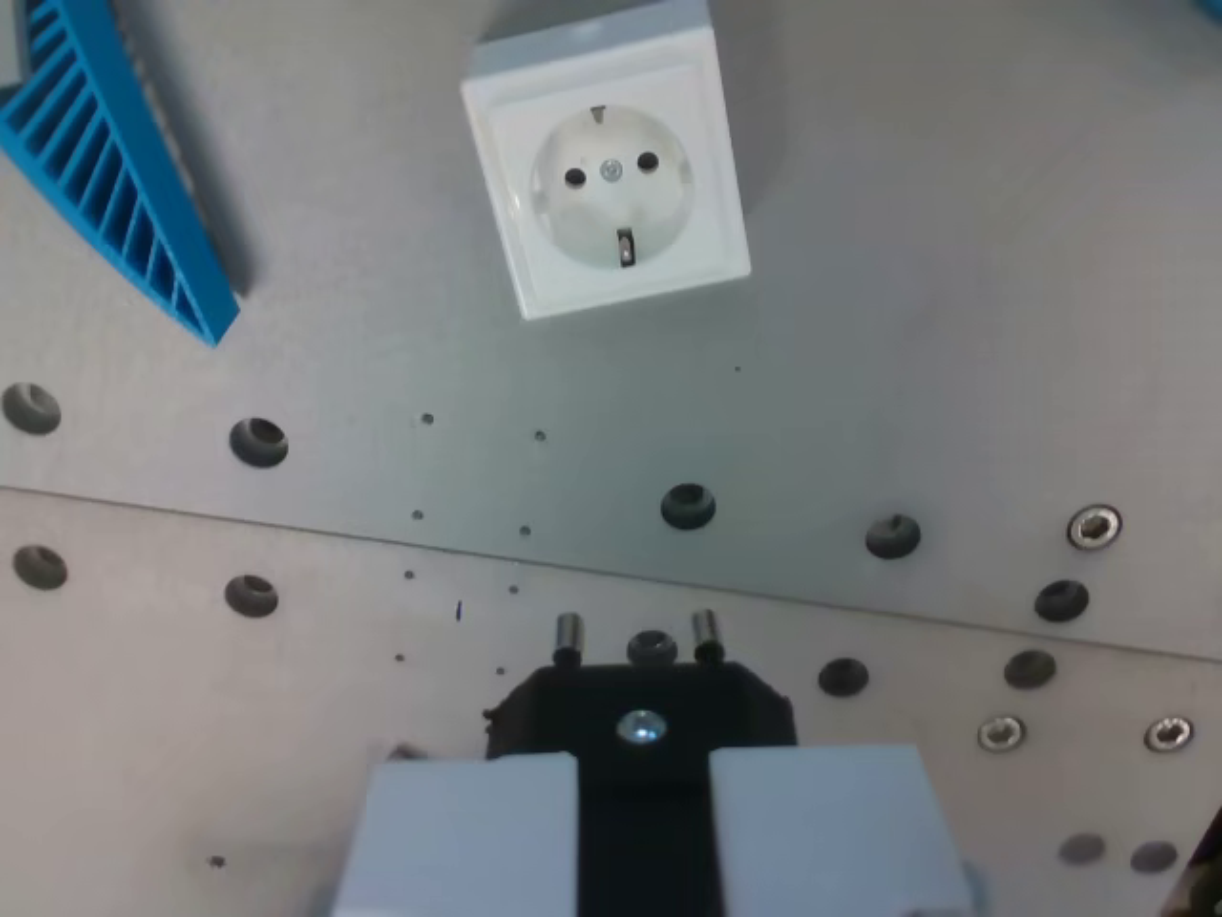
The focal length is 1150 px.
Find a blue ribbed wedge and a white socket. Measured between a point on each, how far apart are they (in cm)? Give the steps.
Blue ribbed wedge: at (79, 128), depth ≈ 30.0 cm
White socket: at (600, 128), depth ≈ 28.4 cm
Offset in the image plane ≈ 13.4 cm
Depth offset = 30.0 − 28.4 = 1.6 cm
Straight-line distance = √(offset in the image plane² + depth offset²) = √(13.4² + 1.6²) = 13.5 cm
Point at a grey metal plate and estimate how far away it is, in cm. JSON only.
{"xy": [969, 335], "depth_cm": 35.6}
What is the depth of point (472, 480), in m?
0.379
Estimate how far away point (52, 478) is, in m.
0.379
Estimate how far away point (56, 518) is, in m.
0.387
